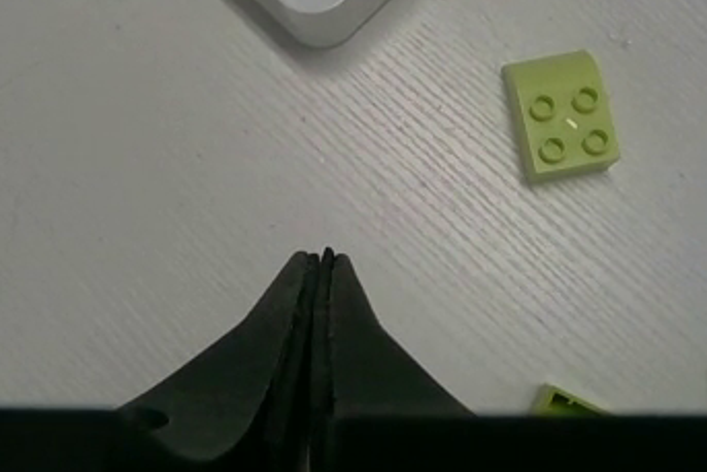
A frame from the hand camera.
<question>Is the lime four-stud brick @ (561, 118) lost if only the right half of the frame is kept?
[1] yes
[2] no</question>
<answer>2</answer>
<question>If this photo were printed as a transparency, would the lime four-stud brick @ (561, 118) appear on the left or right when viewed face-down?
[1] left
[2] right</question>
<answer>1</answer>
